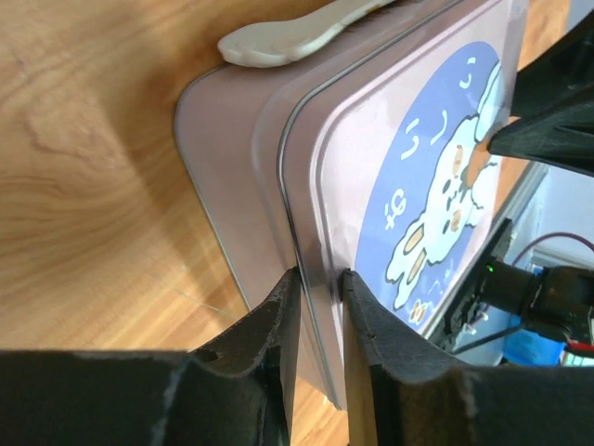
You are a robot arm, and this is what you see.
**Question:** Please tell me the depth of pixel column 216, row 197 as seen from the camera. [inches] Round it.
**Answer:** 6 inches

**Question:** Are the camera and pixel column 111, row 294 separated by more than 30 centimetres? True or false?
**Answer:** False

